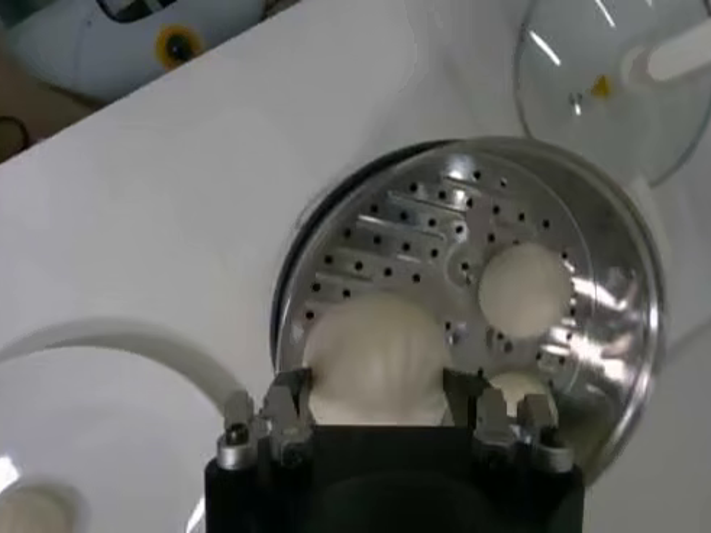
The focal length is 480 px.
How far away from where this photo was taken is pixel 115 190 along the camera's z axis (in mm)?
458

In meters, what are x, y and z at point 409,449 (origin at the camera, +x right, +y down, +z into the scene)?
(0.017, 0.059, 0.152)

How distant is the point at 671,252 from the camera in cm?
63.7

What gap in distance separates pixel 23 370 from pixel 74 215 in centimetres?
15.6

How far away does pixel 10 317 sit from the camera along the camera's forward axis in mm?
452

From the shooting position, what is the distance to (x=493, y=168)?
1.263 ft

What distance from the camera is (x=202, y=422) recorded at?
50.7 cm

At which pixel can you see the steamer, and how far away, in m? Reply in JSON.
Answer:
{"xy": [611, 283], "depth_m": 0.400}

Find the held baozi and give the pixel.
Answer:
(378, 361)

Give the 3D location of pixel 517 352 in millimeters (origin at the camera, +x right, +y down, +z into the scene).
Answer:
(144, 77, 421)

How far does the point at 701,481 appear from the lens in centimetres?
60.1

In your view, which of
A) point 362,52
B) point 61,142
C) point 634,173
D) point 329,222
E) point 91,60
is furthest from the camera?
point 91,60

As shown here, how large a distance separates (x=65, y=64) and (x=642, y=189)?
38.74 inches

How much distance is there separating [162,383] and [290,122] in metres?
0.300

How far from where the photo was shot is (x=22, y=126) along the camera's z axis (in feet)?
3.073

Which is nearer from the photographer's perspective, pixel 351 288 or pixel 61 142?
pixel 351 288

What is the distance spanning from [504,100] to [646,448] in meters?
0.462

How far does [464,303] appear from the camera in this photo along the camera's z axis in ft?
1.320
